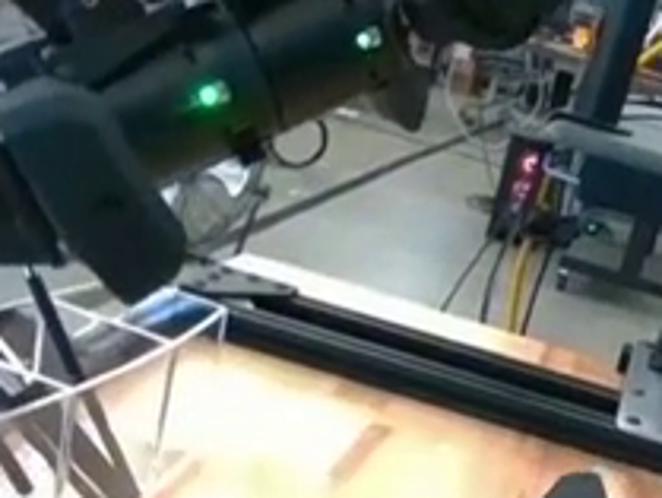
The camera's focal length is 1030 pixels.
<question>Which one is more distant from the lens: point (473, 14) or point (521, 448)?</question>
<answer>point (521, 448)</answer>
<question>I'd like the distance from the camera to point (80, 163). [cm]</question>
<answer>~30.6 centimeters</answer>
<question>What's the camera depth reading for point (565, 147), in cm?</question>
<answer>~93.1 centimeters</answer>
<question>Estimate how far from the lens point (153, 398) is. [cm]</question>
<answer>~51.1 centimeters</answer>
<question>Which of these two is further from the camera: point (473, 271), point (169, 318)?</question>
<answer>point (473, 271)</answer>
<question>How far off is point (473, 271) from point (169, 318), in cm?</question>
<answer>~317.1 centimeters</answer>
